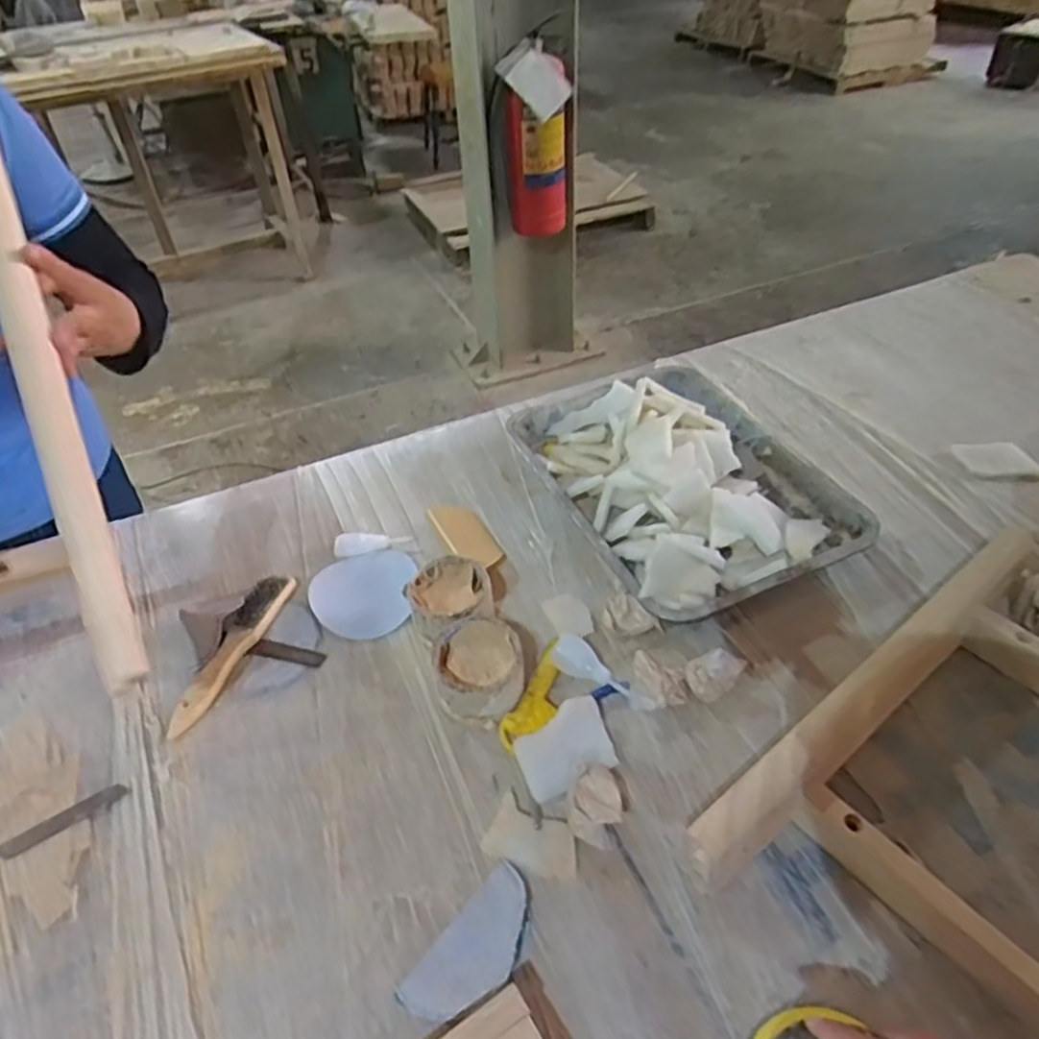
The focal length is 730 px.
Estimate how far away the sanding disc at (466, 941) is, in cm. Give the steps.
Edges: (523, 878), (411, 1015)
Actual size parallel to the image plane ≈ 13.0 cm
Size in the image = sqrt((523 - 411)^2 + (1015 - 878)^2) = 177 px
Distance from the camera = focal length * actual size / size in the image = 730 * 13.0 / 177 = 53.6 cm
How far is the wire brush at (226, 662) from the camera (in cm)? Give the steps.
Edges: (286, 577), (166, 738)
Actual size parallel to the image plane ≈ 20.3 cm
Size in the image = sqrt((286 - 166)^2 + (738 - 577)^2) = 201 px
Distance from the camera = focal length * actual size / size in the image = 730 * 20.3 / 201 = 73.7 cm
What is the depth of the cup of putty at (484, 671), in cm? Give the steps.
Edges: (482, 616), (483, 724)
Actual size parallel to the image plane ≈ 10.1 cm
Size in the image = sqrt((483 - 482)^2 + (724 - 616)^2) = 108 px
Distance from the camera = focal length * actual size / size in the image = 730 * 10.1 / 108 = 68.3 cm
